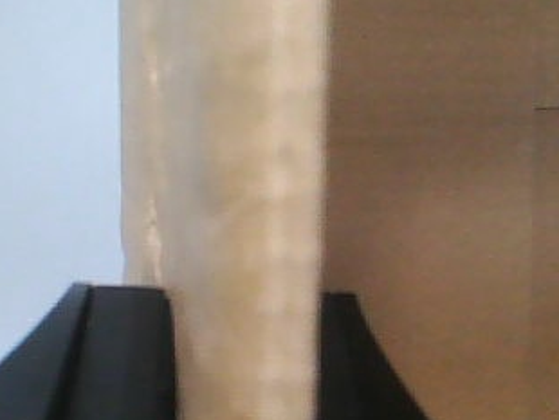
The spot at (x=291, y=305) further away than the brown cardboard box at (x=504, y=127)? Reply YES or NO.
NO
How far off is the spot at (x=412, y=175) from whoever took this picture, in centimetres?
The spot at (x=412, y=175) sits about 33.0 centimetres away.
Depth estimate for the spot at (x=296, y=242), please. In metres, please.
0.079 metres, roughly.
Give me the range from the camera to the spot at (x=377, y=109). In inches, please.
Maybe 13.0 inches.
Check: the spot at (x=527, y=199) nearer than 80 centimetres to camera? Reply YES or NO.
YES
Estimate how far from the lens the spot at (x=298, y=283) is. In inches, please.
It's about 3.1 inches away.
